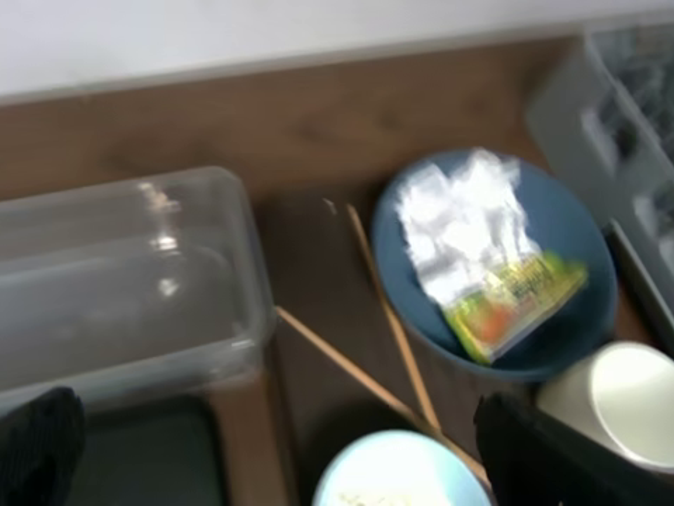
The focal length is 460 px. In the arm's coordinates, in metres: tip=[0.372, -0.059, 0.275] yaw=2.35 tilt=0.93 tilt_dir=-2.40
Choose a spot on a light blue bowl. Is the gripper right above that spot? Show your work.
Light blue bowl: at (393, 464)
Spot straight below the gripper: (254, 464)
Error right in the image ≈ 0.100 m
Error up in the image ≈ 0.001 m
Image right, in the arm's axes = (cos(yaw), sin(yaw)) = (cos(2.35), sin(2.35)) = (-0.703, 0.711)
Image up, in the arm's axes = (-sin(yaw), cos(yaw)) = (-0.711, -0.703)
Move = error right · image right + error up · image up = 0.100 · (-0.703, 0.711) + 0.001 · (-0.711, -0.703) = (-0.071, 0.070) m
New position = tip + move = (0.372, -0.059) + (-0.071, 0.070) = (0.301, 0.011) m
Length of the move = √((-0.071)² + 0.070²) = 0.100 m
Lined up (within 0.02 m)? 0.100 ≥ 0.02, so no
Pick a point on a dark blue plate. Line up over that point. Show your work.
Dark blue plate: at (562, 229)
Spot straight below the gripper: (254, 464)
Error right in the image ≈ 0.270 m
Error up in the image ≈ 0.195 m
Image right, in the arm's axes = (cos(yaw), sin(yaw)) = (cos(2.35), sin(2.35)) = (-0.703, 0.711)
Image up, in the arm's axes = (-sin(yaw), cos(yaw)) = (-0.711, -0.703)
Move = error right · image right + error up · image up = 0.270 · (-0.703, 0.711) + 0.195 · (-0.711, -0.703) = (-0.328, 0.055) m
New position = tip + move = (0.372, -0.059) + (-0.328, 0.055) = (0.044, -0.004) m
Length of the move = √((-0.328)² + 0.055²) = 0.333 m
Lined up already (within 0.02 m)? 0.333 ≥ 0.02, so no
